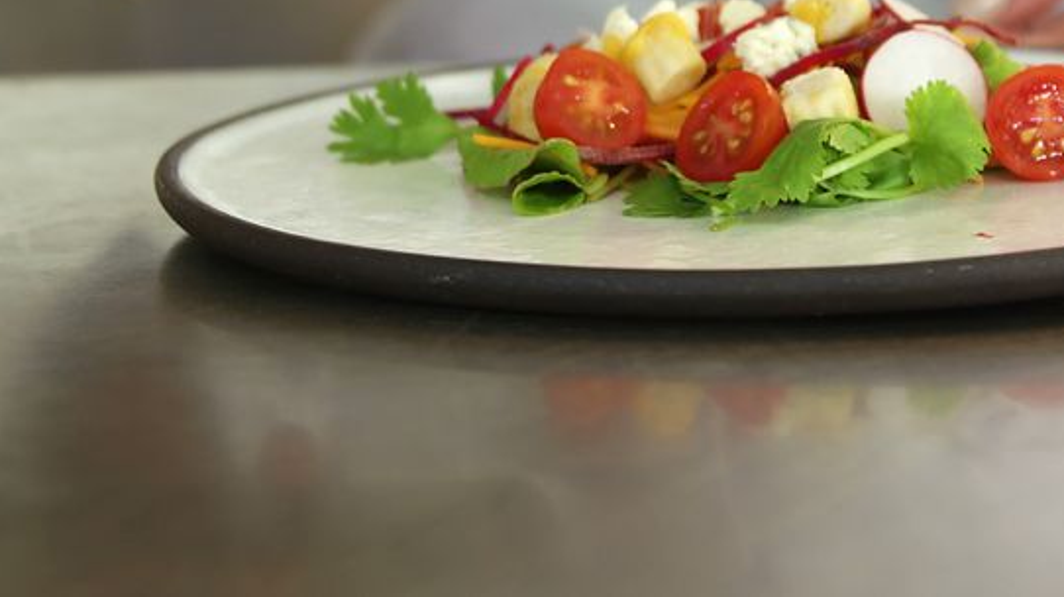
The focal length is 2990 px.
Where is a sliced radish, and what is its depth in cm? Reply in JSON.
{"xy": [917, 71], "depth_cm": 64.6}
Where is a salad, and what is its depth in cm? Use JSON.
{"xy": [756, 108], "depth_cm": 62.7}
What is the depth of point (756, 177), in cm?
61.0
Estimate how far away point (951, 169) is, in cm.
62.7
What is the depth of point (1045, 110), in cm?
63.3
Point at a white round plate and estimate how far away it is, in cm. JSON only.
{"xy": [792, 254], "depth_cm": 58.2}
